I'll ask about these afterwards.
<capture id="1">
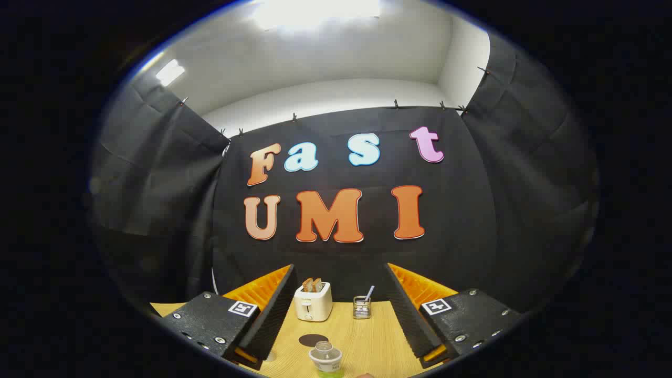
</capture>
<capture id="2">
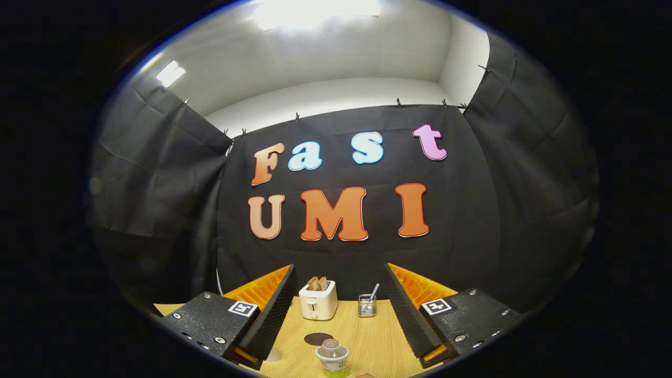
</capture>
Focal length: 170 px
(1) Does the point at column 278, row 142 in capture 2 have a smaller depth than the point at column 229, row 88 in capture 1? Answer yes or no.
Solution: Yes.
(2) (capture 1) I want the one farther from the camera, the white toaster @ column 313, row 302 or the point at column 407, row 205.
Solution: The point at column 407, row 205.
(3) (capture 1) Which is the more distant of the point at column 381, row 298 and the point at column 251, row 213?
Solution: The point at column 251, row 213.
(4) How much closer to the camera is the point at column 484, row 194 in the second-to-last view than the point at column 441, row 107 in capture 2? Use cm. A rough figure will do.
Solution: 28 cm.
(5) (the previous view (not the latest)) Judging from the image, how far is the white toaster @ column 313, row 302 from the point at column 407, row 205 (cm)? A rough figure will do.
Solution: 65 cm.
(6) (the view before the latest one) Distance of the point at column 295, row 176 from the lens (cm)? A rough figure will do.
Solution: 99 cm.
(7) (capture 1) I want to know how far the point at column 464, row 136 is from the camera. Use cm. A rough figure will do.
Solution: 88 cm.
